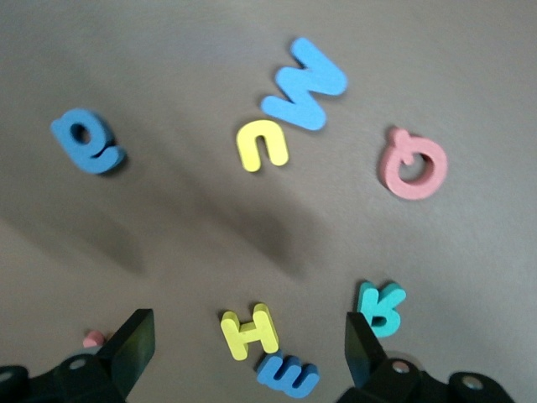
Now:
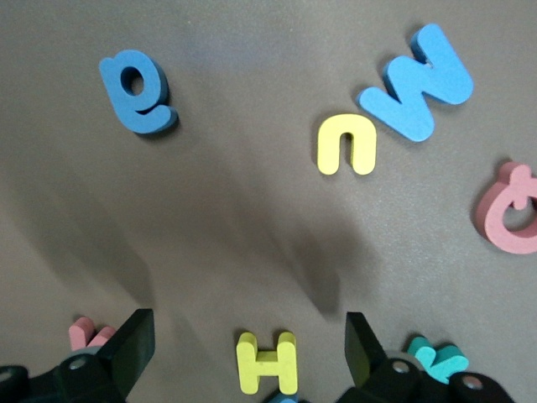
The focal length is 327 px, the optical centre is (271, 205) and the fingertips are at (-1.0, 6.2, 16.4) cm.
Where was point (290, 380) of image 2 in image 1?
[270, 341]
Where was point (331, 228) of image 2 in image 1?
[272, 211]
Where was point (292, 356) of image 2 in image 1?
[266, 321]
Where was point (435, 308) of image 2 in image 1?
[372, 256]
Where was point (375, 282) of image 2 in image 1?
[319, 247]
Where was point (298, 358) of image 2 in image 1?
[274, 321]
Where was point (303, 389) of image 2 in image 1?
[284, 346]
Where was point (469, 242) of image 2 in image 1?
[381, 198]
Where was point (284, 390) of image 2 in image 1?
[267, 350]
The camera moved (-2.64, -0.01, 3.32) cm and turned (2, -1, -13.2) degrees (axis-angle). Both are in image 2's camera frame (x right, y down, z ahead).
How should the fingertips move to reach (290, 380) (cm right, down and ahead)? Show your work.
Match in image 1: (270, 341)
Lens distortion: small
With the camera's turn undone = (270, 341) rotated by (-2, 1, 13.2) degrees = (243, 351)
Parallax in x = 243 - 290 = -47 px
Pixels from centre = 243 - 271 = -28 px
Depth = (focal length * move right - pixels from centre * move ahead) / parallax = (327 * (-2.64) - (-28) * 3.32) / (-47) = (-863.28 - (-92.96)) / (-47) = -770.32 / (-47) = 16.4 cm
Right of the camera = (x - centre x) * depth / focal length = (290 - 271) * 16.4 / 327 = 1.0 cm
Down from the camera = (y - centre y) * depth / focal length = (380 - 205) * 16.4 / 327 = 8.8 cm
From the fingertips = (right, down, depth) - fingertips = (1.0, 8.8, 16.4) - (-1.0, 6.2, 16.4) = (2.0, 2.6, 0.0) cm
Between the fingers? no
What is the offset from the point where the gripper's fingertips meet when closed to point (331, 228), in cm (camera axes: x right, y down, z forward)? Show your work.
Match in image 1: (272, 211)
Lens distortion: small
With the camera's turn undone = (272, 211) rotated by (-2, 1, 13.2) degrees = (275, 223)
Parallax in x = 275 - 331 = -56 px
Pixels from centre = 275 - 271 = 4 px
Depth = (focal length * move right - pixels from centre * move ahead) / parallax = (327 * (-2.64) - 4 * 3.32) / (-56) = (-863.28 - 13.28) / (-56) = -876.56 / (-56) = 15.7 cm
Right of the camera = (x - centre x) * depth / focal length = (331 - 271) * 15.7 / 327 = 2.9 cm
Down from the camera = (y - centre y) * depth / focal length = (228 - 205) * 15.7 / 327 = 1.1 cm
From the fingertips = (right, down, depth) - fingertips = (2.9, 1.1, 15.7) - (-1.0, 6.2, 16.4) = (3.9, -5.1, -0.7) cm
Between the fingers? no
